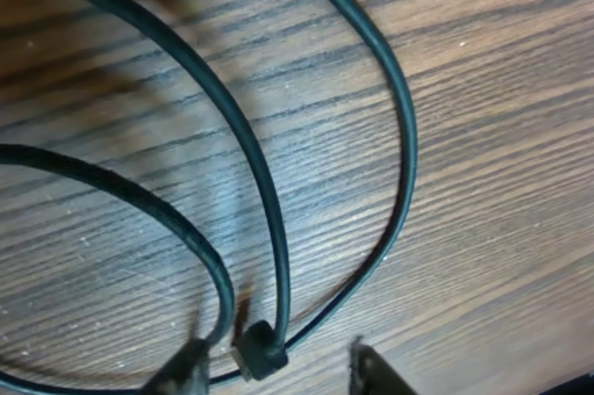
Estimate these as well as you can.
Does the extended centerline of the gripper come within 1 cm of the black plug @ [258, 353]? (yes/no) no
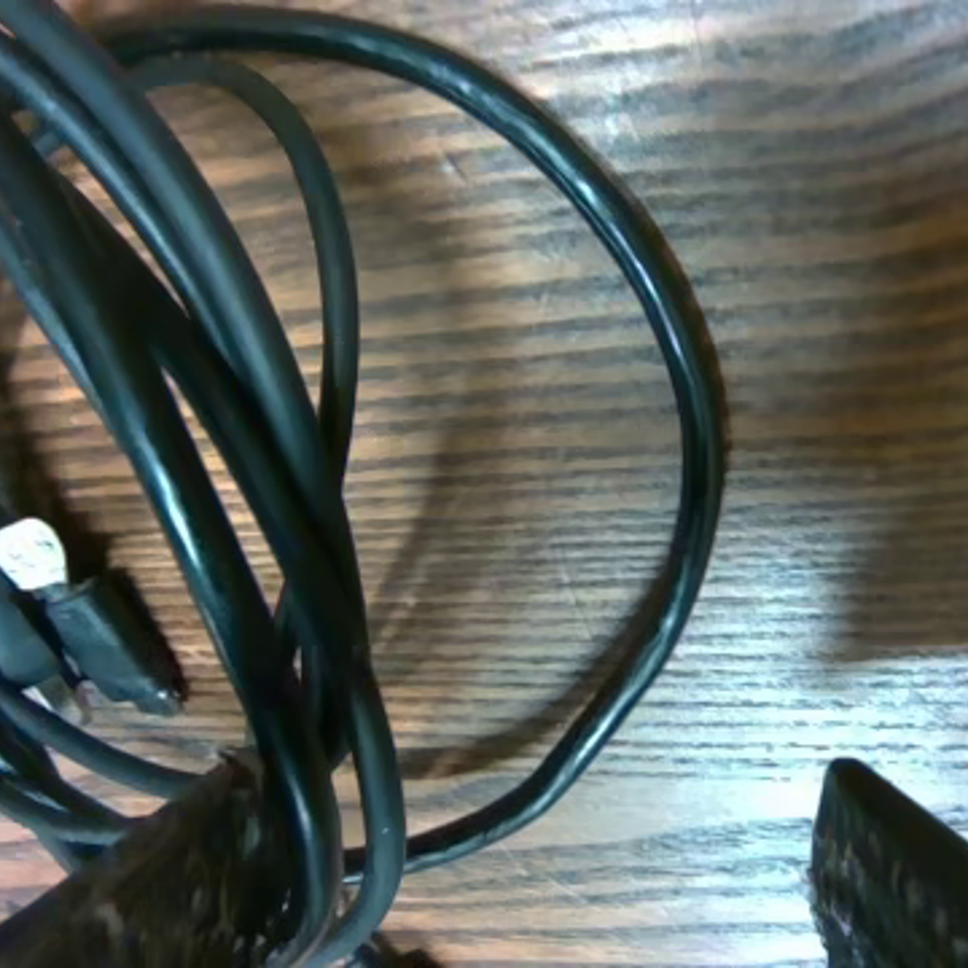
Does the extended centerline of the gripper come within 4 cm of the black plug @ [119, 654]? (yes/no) no
